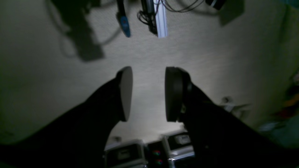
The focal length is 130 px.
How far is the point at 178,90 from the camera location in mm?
84
